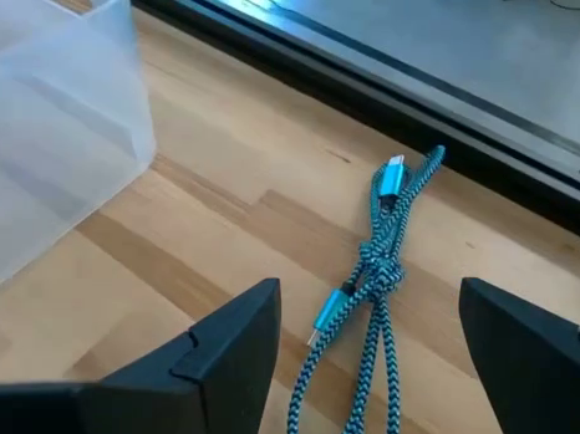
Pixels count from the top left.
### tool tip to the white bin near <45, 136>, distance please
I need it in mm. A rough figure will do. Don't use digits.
One hundred twenty-eight millimetres

